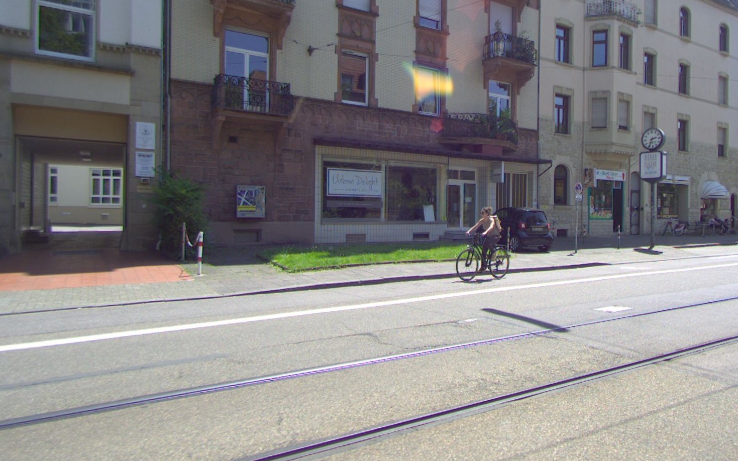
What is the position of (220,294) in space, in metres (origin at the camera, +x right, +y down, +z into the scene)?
(-2.59, 1.08, 9.08)

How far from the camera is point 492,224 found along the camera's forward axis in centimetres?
1160

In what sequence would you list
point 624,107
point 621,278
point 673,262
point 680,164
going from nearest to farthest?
point 621,278, point 673,262, point 624,107, point 680,164

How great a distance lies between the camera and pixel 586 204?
2529cm

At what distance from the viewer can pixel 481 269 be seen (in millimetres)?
11160

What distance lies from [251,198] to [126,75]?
4.93 m

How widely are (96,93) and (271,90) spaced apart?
16.8ft

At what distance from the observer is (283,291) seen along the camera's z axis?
9.21m

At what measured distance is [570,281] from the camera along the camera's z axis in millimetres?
10215

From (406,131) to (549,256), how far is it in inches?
303

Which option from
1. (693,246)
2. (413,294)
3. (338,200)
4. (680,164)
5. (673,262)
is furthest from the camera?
(680,164)

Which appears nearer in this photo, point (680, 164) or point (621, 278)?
point (621, 278)

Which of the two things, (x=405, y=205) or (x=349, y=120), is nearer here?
(x=349, y=120)

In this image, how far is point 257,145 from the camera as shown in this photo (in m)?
17.1

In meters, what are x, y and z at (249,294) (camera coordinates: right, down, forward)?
(-2.11, 1.08, 9.15)

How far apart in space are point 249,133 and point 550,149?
14.8 m

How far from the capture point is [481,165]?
2211cm

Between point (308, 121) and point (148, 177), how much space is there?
218 inches

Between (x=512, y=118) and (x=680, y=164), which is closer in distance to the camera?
(x=512, y=118)

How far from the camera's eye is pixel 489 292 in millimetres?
8866

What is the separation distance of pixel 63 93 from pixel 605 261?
1651cm

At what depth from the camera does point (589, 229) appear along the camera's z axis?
83.4ft

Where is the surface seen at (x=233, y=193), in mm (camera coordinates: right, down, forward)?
(-4337, -1181, 16465)
